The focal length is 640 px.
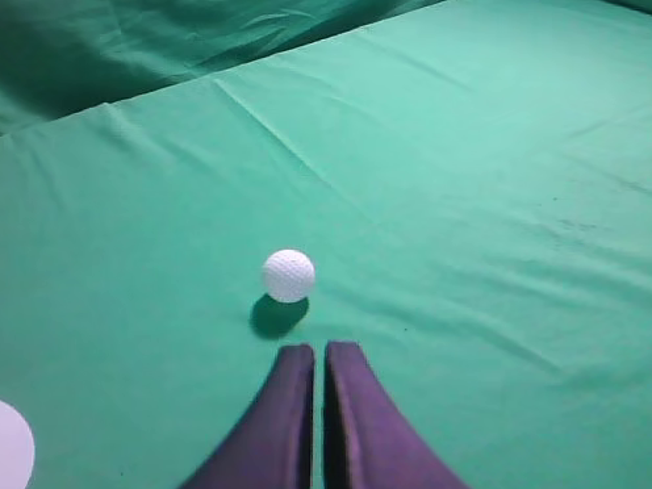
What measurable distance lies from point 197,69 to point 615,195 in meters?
0.518

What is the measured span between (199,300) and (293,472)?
16.96 inches

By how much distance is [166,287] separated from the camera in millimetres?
510

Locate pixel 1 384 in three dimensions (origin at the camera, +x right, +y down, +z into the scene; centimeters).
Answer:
(-22.2, 9.6, 44.5)

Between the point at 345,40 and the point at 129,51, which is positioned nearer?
the point at 129,51

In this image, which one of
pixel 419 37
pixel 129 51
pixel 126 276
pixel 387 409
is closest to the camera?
pixel 387 409

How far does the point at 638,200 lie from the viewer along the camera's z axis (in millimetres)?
571

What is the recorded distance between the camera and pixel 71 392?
437 mm

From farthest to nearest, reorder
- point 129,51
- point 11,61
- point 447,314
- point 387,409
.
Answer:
point 129,51 > point 11,61 > point 447,314 > point 387,409

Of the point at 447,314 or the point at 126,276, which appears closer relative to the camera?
the point at 447,314

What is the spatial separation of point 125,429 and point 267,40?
1.951ft

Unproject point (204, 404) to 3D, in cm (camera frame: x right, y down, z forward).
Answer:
(-8.0, 10.4, 42.6)

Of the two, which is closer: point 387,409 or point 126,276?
point 387,409

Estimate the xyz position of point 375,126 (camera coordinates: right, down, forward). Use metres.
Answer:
(0.052, -0.125, 0.683)

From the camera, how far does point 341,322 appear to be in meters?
0.475

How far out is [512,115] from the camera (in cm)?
69.1

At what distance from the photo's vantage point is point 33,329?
18.96 inches

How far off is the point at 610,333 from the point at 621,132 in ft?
0.921

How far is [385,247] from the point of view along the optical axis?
0.536 m

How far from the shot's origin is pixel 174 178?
2.055 ft

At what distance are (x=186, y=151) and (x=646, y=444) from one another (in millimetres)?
477

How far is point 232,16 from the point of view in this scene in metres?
0.813

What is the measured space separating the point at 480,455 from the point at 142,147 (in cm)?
45.7
